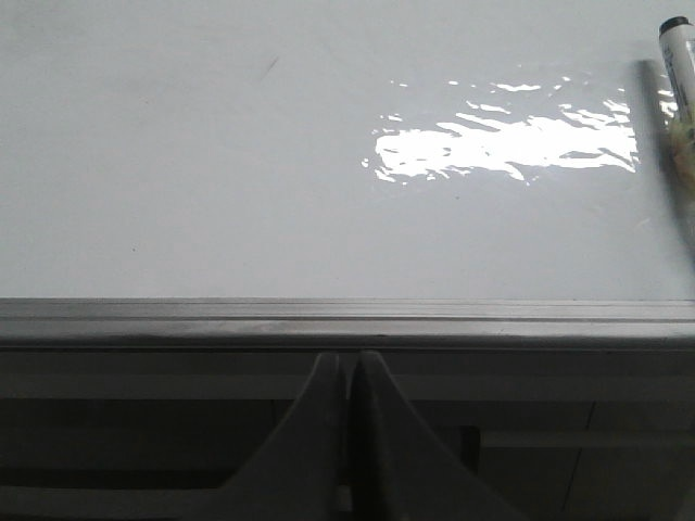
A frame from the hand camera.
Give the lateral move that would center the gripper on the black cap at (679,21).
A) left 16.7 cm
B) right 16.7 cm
B) right 16.7 cm
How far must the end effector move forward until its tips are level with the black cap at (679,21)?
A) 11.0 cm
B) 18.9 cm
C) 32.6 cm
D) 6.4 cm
B) 18.9 cm
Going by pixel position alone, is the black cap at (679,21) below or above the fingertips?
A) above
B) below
A) above
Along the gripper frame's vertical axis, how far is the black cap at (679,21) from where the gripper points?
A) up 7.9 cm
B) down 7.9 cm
A) up 7.9 cm
